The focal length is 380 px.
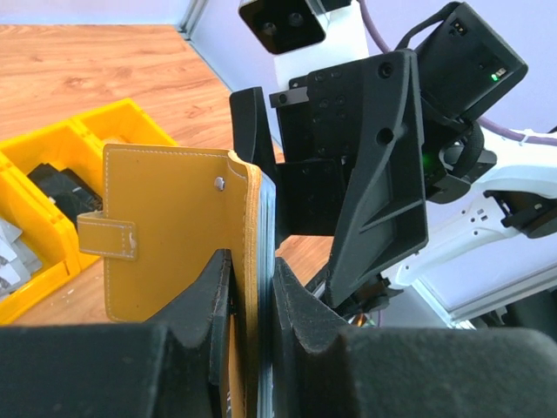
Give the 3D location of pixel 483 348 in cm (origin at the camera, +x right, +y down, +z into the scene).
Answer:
(1.8, 1.2, 3.4)

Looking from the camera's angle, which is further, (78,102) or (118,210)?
(78,102)

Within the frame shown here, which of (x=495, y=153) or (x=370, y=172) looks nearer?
(x=370, y=172)

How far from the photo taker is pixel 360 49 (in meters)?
0.215

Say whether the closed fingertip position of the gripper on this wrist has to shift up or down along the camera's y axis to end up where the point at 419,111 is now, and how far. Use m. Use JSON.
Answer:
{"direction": "up", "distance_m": 0.068}

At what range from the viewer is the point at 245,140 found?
223 millimetres

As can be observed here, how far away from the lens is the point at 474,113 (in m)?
0.273

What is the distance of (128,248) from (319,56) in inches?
6.00

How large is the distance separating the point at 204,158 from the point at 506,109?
0.754m

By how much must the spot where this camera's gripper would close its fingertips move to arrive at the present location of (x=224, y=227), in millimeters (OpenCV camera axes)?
(-13, -12, 7)

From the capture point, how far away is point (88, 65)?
0.704 m

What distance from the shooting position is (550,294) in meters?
2.407

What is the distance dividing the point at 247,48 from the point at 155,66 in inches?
10.25

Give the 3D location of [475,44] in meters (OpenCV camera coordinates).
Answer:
(0.117, -0.097, 0.229)

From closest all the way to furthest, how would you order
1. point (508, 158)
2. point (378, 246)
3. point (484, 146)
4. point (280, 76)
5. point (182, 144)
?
point (378, 246) < point (280, 76) < point (484, 146) < point (508, 158) < point (182, 144)

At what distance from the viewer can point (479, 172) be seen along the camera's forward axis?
33.7 cm

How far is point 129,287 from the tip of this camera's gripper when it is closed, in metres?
0.066

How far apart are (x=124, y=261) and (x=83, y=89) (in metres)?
0.617

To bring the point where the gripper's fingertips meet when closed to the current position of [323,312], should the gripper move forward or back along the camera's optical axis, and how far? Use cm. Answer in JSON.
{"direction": "back", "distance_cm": 6.0}

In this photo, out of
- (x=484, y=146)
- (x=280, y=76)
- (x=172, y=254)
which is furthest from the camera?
(x=484, y=146)

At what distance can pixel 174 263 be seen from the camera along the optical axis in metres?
0.165

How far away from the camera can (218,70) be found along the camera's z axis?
103.6 centimetres

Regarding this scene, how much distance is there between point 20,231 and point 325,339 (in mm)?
496

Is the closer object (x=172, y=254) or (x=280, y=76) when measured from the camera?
(x=172, y=254)

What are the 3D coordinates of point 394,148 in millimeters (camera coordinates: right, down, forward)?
(59, -31, 195)

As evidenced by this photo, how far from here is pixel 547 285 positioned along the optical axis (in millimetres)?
794

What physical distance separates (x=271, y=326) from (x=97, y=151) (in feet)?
1.580
